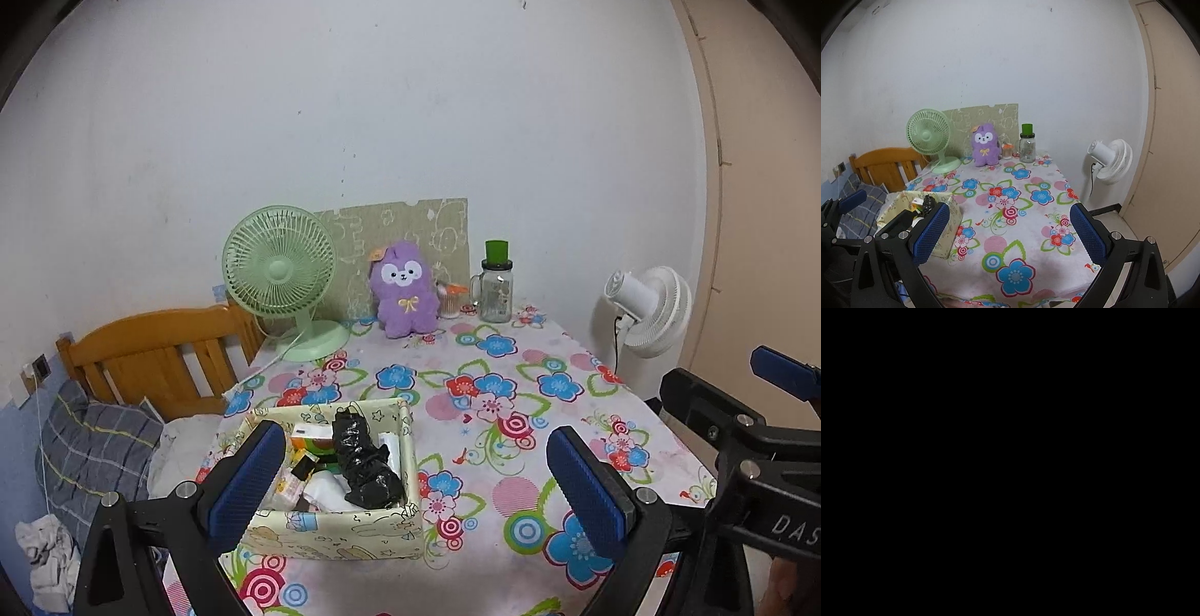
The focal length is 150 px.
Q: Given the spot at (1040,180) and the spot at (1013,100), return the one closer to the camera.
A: the spot at (1040,180)
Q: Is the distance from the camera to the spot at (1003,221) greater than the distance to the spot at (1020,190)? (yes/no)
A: no
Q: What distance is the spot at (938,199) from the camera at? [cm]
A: 37.1 cm
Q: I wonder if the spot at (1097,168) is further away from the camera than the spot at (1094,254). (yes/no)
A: yes
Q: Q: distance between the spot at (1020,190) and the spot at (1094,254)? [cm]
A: 46.1 cm
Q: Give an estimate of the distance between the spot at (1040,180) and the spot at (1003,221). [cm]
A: 24.5 cm
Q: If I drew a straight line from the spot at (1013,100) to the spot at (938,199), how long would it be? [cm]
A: 59.4 cm
